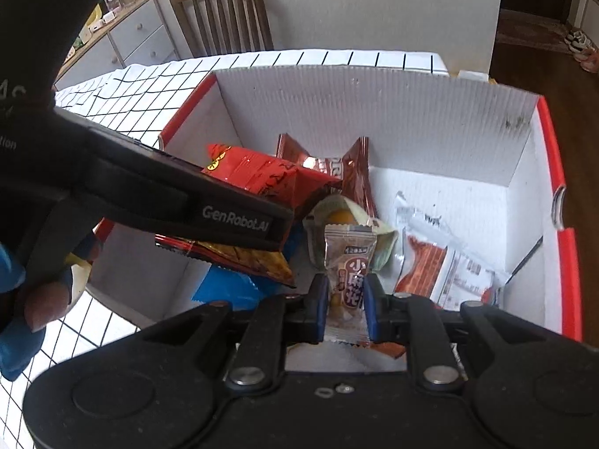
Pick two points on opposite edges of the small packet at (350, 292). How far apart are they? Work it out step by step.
Physical span ≈ 5.4 cm
Opposite edges: (350, 224), (350, 343)
Span in the image = 343 − 224 = 119 px
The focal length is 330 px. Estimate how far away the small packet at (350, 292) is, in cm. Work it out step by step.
Depth = focal length × physical span ÷ span in the image = 330 × 5.4 ÷ 119 = 15.0 cm
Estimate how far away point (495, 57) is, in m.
1.760
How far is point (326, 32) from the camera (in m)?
1.090
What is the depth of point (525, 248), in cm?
20.0
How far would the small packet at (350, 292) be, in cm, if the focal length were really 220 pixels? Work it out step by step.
Depth = focal length × physical span ÷ span in the image = 220 × 5.4 ÷ 119 = 10.0 cm
